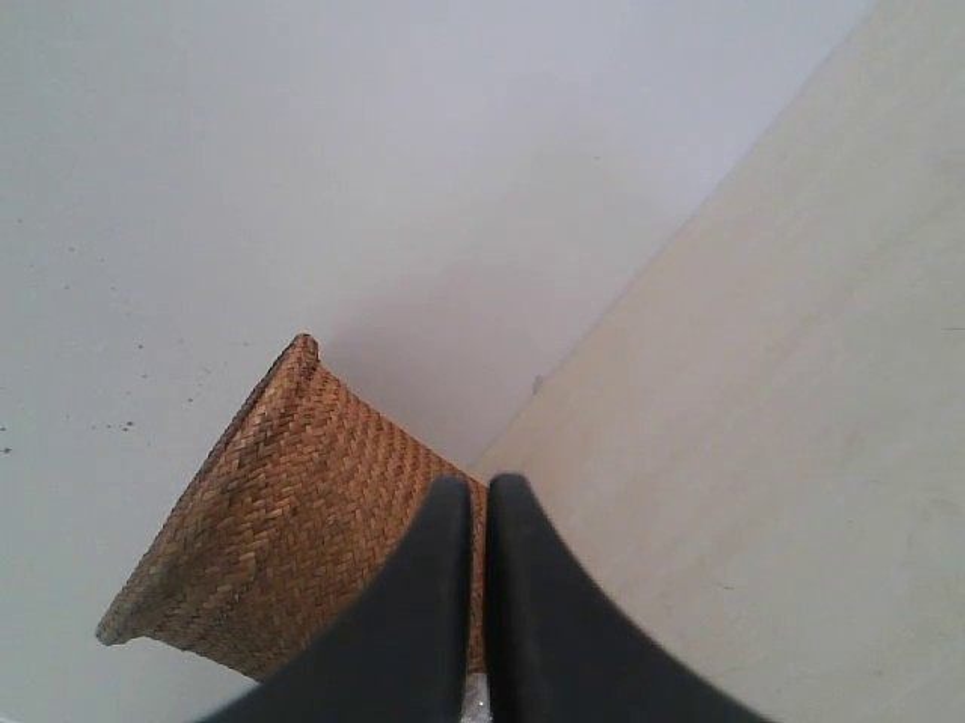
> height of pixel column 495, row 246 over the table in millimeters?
Pixel column 495, row 246 is 131 mm above the table.
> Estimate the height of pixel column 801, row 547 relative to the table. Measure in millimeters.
Measured up from the table, pixel column 801, row 547 is at 0 mm.
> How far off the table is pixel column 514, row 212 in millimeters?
Relative to the table, the height of pixel column 514, row 212 is 136 mm.
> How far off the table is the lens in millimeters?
The camera is 268 mm above the table.
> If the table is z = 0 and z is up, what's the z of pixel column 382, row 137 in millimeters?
Pixel column 382, row 137 is 269 mm above the table.
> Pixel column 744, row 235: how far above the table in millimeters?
Relative to the table, the height of pixel column 744, row 235 is 0 mm.
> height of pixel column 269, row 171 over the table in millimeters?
Measured up from the table, pixel column 269, row 171 is at 335 mm.
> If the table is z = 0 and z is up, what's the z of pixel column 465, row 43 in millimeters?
Pixel column 465, row 43 is 254 mm above the table.
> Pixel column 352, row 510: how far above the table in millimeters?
Relative to the table, the height of pixel column 352, row 510 is 148 mm.
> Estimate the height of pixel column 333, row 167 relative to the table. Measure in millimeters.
Relative to the table, the height of pixel column 333, row 167 is 291 mm.
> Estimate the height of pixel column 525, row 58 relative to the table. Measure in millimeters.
Relative to the table, the height of pixel column 525, row 58 is 207 mm.
